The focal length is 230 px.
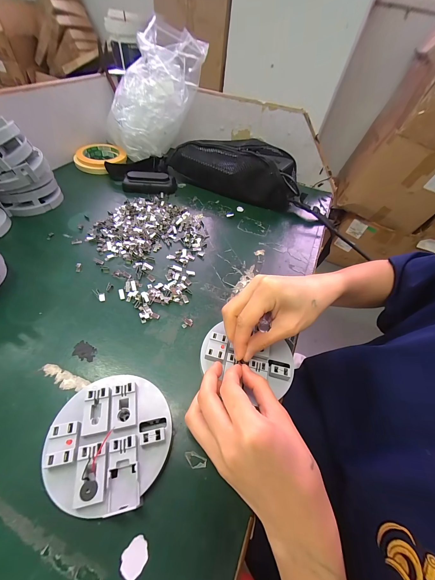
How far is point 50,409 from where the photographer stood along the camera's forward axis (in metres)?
0.213

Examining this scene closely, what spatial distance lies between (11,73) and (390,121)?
2484mm

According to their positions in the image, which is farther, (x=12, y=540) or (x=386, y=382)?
(x=386, y=382)

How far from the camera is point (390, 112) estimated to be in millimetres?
1301

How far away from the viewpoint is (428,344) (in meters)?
0.205

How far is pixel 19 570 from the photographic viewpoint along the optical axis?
14.9cm

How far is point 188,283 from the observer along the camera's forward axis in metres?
0.328

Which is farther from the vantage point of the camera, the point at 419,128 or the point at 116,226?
the point at 419,128

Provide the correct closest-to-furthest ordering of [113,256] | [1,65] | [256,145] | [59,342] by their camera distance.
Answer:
[59,342] → [113,256] → [256,145] → [1,65]

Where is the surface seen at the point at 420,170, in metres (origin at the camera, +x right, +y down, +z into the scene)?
(0.906, -0.534, 1.045)

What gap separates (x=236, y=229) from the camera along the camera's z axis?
0.421m

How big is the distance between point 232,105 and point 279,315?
0.505m

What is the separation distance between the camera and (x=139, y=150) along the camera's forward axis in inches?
19.73

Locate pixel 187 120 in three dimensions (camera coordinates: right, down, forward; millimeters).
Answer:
(-67, -375, 508)

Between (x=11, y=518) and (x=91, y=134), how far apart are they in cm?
68.9

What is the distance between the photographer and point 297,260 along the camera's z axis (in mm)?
385

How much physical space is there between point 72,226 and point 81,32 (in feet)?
6.595

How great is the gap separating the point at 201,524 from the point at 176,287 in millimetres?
242

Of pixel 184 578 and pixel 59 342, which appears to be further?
pixel 59 342

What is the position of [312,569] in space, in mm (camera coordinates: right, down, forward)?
(63, 184, 148)

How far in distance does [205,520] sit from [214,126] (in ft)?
2.192

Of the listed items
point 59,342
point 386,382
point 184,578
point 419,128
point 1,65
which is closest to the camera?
point 184,578

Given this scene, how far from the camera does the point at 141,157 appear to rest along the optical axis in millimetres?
516
